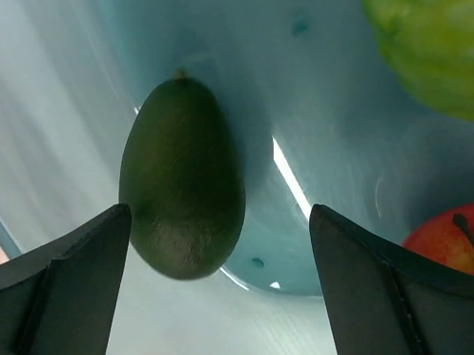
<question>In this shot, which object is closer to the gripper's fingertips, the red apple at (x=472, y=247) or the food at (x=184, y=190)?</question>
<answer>food</answer>
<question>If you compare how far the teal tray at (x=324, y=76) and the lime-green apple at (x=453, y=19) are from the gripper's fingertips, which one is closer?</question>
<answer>teal tray</answer>
